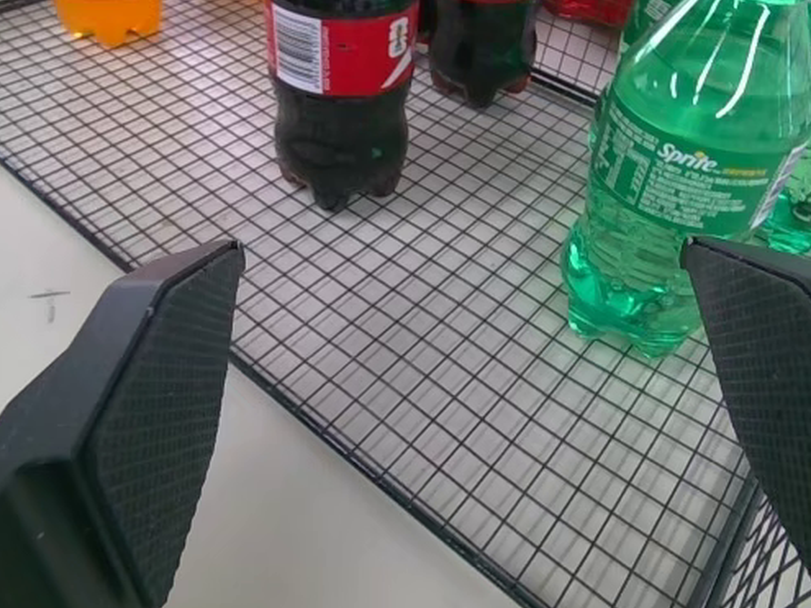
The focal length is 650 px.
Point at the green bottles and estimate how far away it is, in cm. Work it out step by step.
Pixel: (700, 136)
Opposite edges: (617, 73), (795, 162)
Apparent size = sqrt((795 - 617)**2 + (162 - 73)**2) = 199 px
Real size ~ 6.0 cm
Distance = focal length * real size / apparent size = 650 * 6.0 / 199 = 19.6 cm
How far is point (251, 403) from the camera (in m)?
0.229
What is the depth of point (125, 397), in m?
0.063
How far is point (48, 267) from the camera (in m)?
0.266
